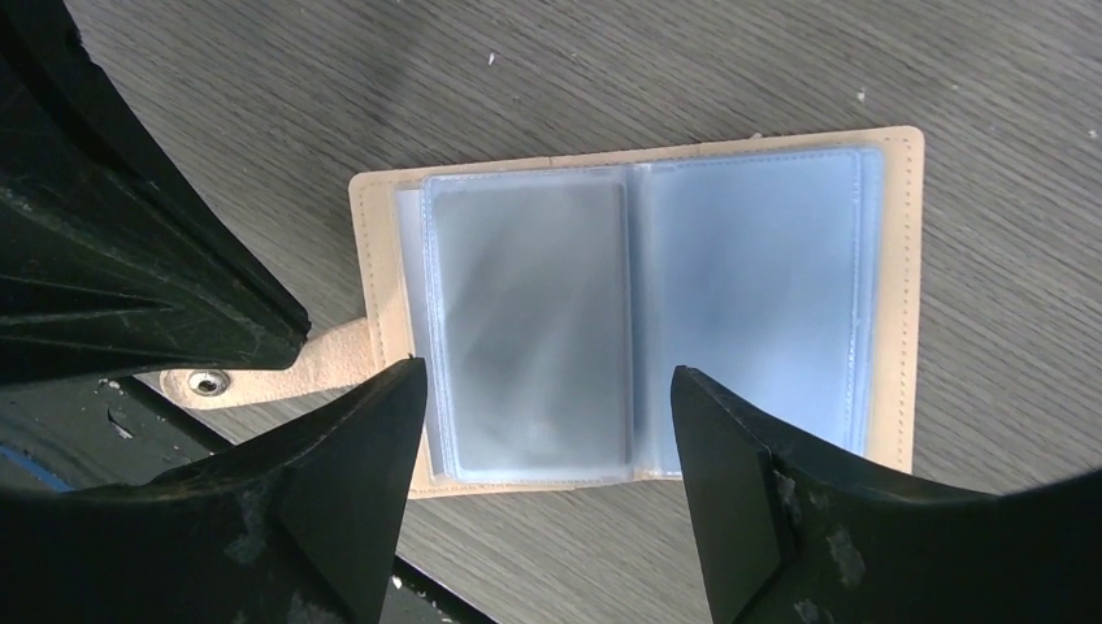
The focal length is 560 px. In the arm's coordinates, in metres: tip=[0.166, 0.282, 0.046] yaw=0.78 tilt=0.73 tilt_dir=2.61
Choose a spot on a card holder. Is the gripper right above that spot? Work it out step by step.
Card holder: at (598, 273)
Spot straight below the gripper: (558, 360)
Error right in the image: about 0.011 m
Error up in the image: about 0.026 m
Image right, in the arm's axes = (cos(yaw), sin(yaw)) = (cos(0.78), sin(0.78)) = (0.711, 0.703)
Image up, in the arm's axes = (-sin(yaw), cos(yaw)) = (-0.703, 0.711)
Move = error right * image right + error up * image up = 0.011 * (0.711, 0.703) + 0.026 * (-0.703, 0.711) = (-0.010, 0.026) m
New position = tip + move = (0.166, 0.282) + (-0.010, 0.026) = (0.156, 0.308) m
Distance to move = sqrt((-0.010)^2 + 0.026^2) = 0.028 m
Lined up (within 0.02 m)? 0.028 >= 0.02, so no
